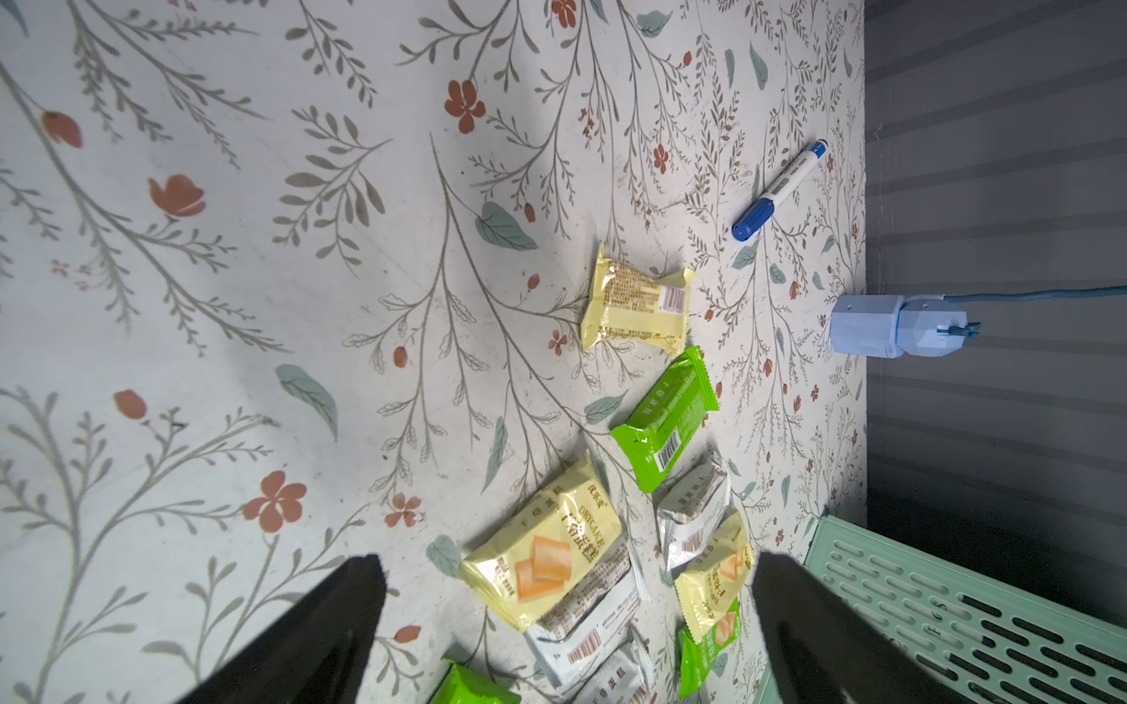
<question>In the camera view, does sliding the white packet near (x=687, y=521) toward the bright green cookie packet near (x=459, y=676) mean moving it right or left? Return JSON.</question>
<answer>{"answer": "left"}</answer>
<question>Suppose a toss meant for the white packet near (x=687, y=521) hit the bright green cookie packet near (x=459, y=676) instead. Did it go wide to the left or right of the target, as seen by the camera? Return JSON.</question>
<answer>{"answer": "left"}</answer>
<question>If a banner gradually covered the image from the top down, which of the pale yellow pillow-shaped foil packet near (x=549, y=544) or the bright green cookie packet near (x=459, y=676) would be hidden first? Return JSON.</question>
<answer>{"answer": "the pale yellow pillow-shaped foil packet"}</answer>
